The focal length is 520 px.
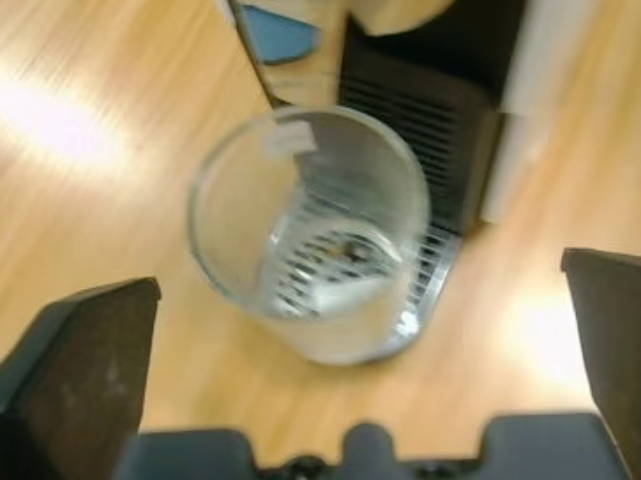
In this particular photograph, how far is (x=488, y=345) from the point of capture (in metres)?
0.236

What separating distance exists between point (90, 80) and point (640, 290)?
1.082ft

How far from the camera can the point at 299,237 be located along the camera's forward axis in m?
0.243

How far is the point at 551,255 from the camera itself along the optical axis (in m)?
0.249

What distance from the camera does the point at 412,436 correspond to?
22.4 cm

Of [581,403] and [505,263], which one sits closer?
[581,403]

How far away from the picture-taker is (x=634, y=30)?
294mm

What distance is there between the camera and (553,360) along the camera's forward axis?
228 mm

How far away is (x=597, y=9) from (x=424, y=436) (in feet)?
0.837

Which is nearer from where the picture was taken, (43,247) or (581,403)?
(581,403)

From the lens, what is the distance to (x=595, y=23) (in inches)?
11.79

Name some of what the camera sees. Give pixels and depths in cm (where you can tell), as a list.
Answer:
- slotted tray [435, 263]: 23.0 cm
- glass [308, 228]

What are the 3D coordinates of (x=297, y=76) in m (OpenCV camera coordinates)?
(-0.007, -0.050, 0.172)

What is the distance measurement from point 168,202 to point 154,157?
0.030 meters

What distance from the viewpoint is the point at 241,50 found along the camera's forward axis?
0.330m

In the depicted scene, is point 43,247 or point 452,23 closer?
point 452,23

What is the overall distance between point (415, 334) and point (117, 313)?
0.144 meters

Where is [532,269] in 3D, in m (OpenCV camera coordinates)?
(0.102, 0.014, 0.247)
